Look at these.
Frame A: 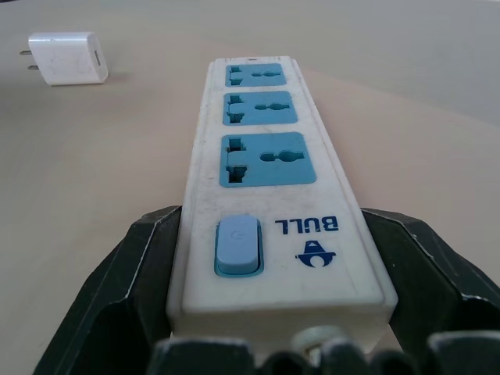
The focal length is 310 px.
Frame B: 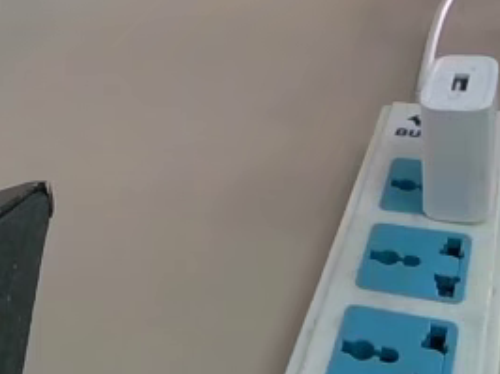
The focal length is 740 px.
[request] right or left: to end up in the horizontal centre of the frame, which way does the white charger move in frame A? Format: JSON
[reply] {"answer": "right"}
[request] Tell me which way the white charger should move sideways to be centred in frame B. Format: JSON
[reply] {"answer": "left"}
